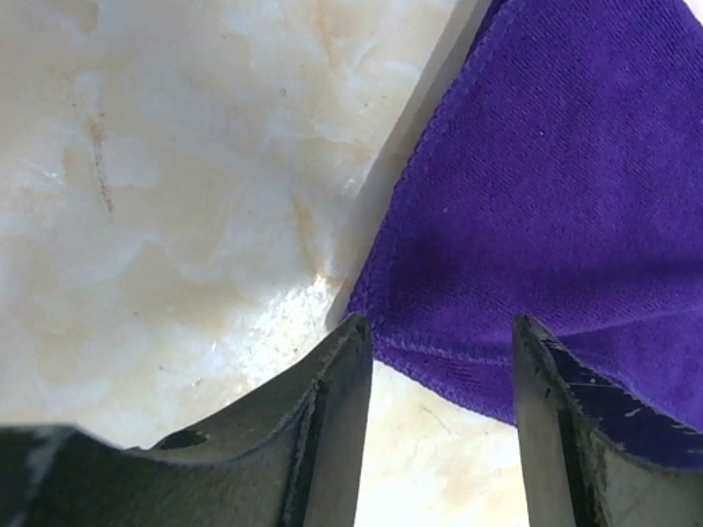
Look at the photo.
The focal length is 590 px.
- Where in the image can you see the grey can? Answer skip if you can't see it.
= skip
- Locate a purple towel and estimate the distance from the camera (cm). Answer skip if you can't see it.
= (644, 200), 19.4 cm
- Find the distance between point (246, 262) and the camera. Use cm. Digits only.
= 15.8
- In this picture, how far from the camera is point (665, 260) (cm)? Digits only.
= 20.4
